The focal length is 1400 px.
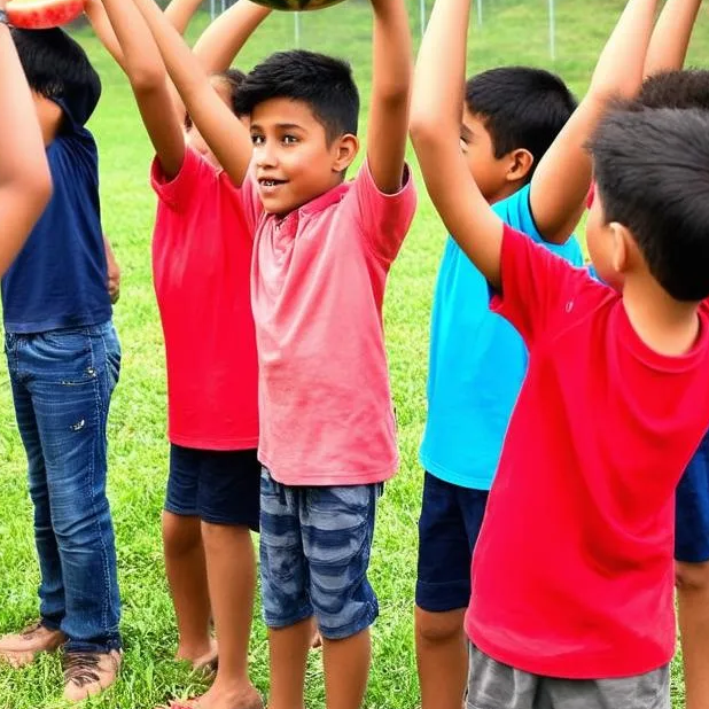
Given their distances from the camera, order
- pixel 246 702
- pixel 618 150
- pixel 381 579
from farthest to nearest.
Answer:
pixel 381 579, pixel 246 702, pixel 618 150

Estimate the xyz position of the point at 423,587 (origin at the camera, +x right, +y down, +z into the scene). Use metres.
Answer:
(0.18, 0.60, 3.68)

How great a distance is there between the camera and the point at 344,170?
3884 millimetres

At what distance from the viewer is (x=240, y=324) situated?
423cm

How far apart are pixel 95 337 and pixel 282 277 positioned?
976mm

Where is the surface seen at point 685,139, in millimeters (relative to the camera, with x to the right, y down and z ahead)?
(615, -401, 2620)

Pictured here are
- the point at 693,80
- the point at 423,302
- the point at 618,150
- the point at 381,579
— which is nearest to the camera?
the point at 618,150

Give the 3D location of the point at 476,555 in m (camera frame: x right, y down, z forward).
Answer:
(0.25, 0.42, 2.97)

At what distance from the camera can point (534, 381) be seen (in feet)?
9.36

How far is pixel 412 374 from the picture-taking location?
742 cm

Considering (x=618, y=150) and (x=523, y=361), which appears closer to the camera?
(x=618, y=150)

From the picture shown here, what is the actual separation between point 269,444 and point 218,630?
78 centimetres

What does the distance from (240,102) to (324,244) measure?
18.2 inches

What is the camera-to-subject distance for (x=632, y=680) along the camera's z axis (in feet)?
9.30

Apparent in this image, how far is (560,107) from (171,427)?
1.53 m

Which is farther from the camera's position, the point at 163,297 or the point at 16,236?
the point at 163,297

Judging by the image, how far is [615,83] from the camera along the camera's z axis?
3.07m

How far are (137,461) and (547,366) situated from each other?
12.2ft

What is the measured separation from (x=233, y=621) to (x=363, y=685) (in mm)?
540

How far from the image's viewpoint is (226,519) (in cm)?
421

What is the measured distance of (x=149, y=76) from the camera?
11.8 ft

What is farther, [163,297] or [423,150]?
[163,297]

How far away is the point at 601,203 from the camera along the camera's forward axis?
270 centimetres
